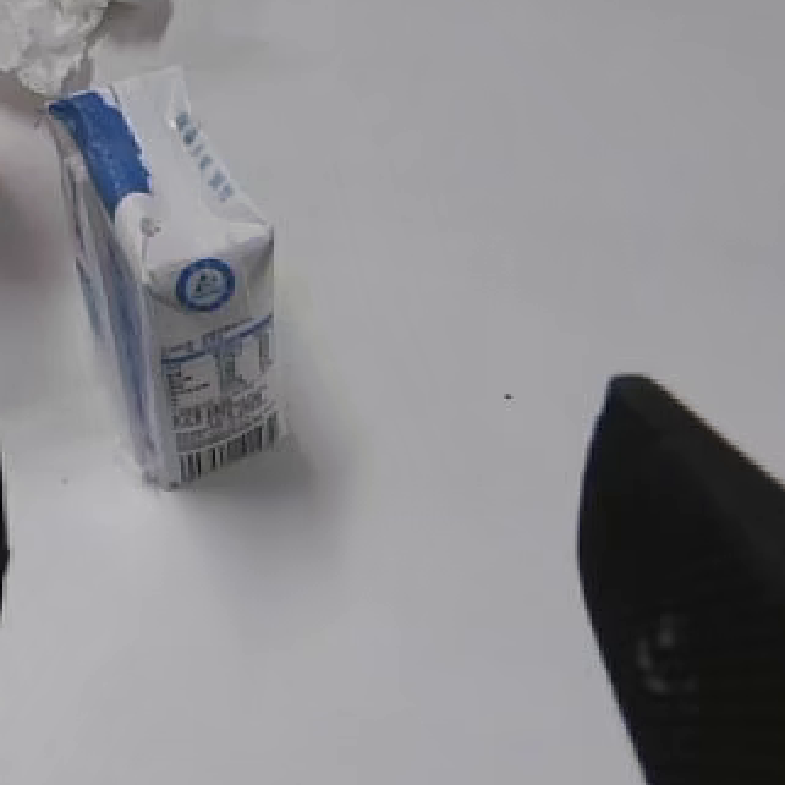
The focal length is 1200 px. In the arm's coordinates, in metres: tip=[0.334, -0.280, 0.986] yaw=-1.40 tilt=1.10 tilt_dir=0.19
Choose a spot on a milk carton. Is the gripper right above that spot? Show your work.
Milk carton: at (174, 275)
Where the gripper would land: below the picture
Offset right in the picture ~ -0.029 m
Offset up in the picture ~ 0.107 m
Picture right, in the arm's axes = (cos(yaw), sin(yaw)) = (cos(-1.40), sin(-1.40)) = (0.170, -0.985)
Picture up, in the arm's axes = (-sin(yaw), cos(yaw)) = (0.985, 0.170)
Move = offset right * picture right + offset up * picture up = -0.029 * (0.170, -0.985) + 0.107 * (0.985, 0.170) = (0.100, 0.047) m
New position = tip + move = (0.334, -0.280) + (0.100, 0.047) = (0.434, -0.233) m
Distance to move = sqrt(0.100**2 + 0.047**2) = 0.110 m
Lined up (within 0.02 m)? 0.110 >= 0.02, so no
